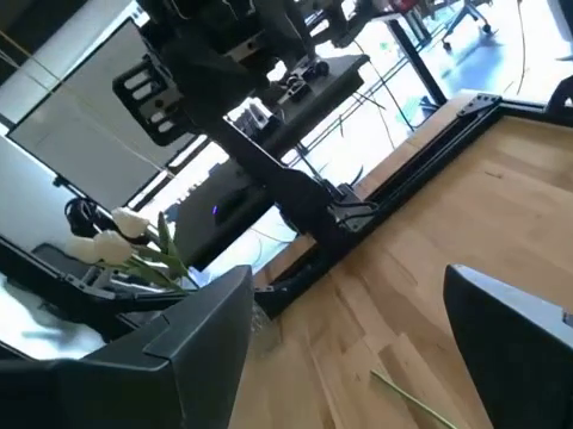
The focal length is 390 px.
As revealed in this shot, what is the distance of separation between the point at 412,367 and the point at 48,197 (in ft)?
11.087

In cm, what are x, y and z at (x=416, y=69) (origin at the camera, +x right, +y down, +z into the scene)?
(86.4, -96.5, 250.2)

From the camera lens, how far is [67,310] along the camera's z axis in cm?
62.3

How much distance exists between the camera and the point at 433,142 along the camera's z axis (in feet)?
2.277

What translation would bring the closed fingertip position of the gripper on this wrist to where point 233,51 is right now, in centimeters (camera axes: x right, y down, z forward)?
(-5.9, -14.0, 18.5)

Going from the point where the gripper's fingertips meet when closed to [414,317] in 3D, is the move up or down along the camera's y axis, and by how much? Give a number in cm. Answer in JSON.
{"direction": "down", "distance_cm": 11.3}

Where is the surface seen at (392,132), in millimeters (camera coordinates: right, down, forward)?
(805, -620, 2877)

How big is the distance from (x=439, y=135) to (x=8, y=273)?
72.8 centimetres

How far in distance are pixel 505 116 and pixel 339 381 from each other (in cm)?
51.0

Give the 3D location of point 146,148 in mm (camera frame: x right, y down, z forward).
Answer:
(-1057, -505, 3046)

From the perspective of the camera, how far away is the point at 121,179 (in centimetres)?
307.1

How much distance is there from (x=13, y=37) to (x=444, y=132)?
3464 mm

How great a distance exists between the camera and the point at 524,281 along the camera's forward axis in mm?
405

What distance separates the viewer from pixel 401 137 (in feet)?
8.860

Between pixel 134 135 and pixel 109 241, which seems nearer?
pixel 109 241

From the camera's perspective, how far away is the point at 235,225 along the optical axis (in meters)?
1.035

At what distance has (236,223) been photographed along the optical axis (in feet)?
3.389

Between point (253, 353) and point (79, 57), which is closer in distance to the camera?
point (253, 353)

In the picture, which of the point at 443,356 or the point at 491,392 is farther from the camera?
the point at 443,356

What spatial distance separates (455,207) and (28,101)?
138.76 inches

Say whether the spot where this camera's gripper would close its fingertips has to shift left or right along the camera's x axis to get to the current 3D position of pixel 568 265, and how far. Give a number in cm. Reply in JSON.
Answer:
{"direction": "right", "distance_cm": 27.7}

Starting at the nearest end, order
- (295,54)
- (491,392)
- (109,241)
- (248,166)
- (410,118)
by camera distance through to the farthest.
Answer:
(491,392), (295,54), (109,241), (248,166), (410,118)

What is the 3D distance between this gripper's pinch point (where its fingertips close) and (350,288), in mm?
517

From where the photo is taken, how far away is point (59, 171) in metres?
2.973

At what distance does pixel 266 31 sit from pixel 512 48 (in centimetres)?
288.2

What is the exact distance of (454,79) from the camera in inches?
109.86

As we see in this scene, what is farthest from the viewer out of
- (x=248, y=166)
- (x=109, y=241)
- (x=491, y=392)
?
(x=248, y=166)
